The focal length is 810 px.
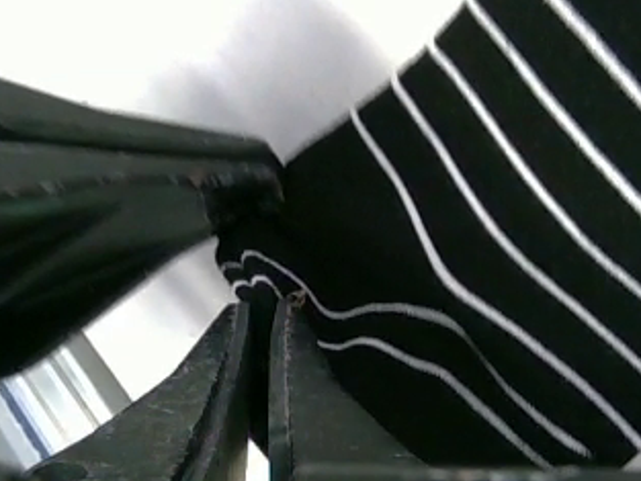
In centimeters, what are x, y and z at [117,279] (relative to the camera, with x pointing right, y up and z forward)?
(-4.6, -0.9, 18.1)

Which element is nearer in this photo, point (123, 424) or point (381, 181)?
point (123, 424)

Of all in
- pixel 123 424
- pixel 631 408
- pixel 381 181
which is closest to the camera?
pixel 123 424

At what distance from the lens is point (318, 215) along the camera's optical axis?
0.588ft

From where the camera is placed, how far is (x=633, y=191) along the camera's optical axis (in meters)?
0.130

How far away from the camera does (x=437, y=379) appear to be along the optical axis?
0.169 metres

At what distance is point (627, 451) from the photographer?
14.6cm

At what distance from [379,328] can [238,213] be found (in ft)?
0.132

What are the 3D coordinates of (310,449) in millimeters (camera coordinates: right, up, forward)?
(-1, -21, 83)

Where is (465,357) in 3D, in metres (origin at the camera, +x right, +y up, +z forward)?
(0.029, -0.023, 0.162)

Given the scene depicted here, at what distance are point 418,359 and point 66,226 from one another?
0.078m

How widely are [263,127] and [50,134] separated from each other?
54mm

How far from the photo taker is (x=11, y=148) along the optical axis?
5.79 inches

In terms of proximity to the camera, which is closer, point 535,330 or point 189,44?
point 535,330

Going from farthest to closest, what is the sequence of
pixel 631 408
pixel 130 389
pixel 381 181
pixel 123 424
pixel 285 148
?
pixel 130 389 > pixel 285 148 > pixel 381 181 > pixel 631 408 > pixel 123 424

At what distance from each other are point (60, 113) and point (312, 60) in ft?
0.178

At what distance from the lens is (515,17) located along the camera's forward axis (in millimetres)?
136

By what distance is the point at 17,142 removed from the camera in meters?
0.151

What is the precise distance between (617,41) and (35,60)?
7.62 inches

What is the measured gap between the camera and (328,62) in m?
0.170

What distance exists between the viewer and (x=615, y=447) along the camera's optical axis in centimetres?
14.8

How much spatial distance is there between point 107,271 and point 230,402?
0.291ft

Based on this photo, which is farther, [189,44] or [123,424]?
[189,44]
